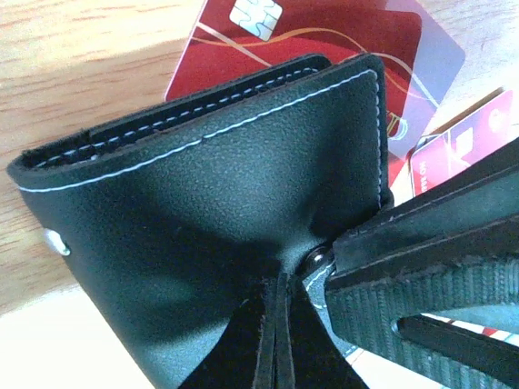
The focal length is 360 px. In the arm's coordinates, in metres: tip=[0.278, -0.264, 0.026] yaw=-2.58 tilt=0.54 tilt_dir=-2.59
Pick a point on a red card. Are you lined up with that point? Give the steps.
Red card: at (277, 7)
Spot straight below the gripper: (248, 259)
Offset right in the picture ≈ 0.008 m
Offset up in the picture ≈ 0.069 m
Picture right, in the arm's axes = (cos(yaw), sin(yaw)) = (cos(-2.58), sin(-2.58)) = (-0.846, -0.533)
Picture up, in the arm's axes = (-sin(yaw), cos(yaw)) = (0.533, -0.846)
Move = offset right × picture right + offset up × picture up = 0.008 × (-0.846, -0.533) + 0.069 × (0.533, -0.846) = (0.030, -0.063) m
Target = tip + move = (0.278, -0.264) + (0.030, -0.063) = (0.308, -0.327) m
Distance to move = √(0.030² + (-0.063)²) = 0.070 m
Lined up (within 0.02 m)? 0.070 ≥ 0.02, so no
